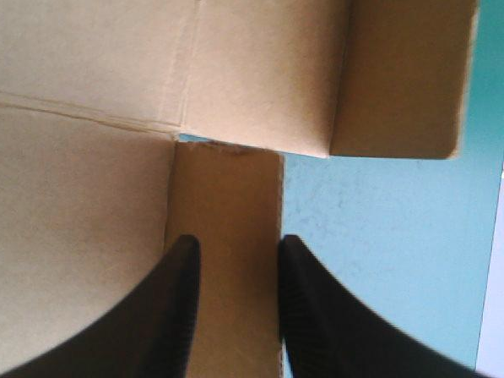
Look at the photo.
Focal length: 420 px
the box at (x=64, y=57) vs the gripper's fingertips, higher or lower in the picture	Higher
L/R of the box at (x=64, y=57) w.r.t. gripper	Left
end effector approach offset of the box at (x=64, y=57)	63 mm
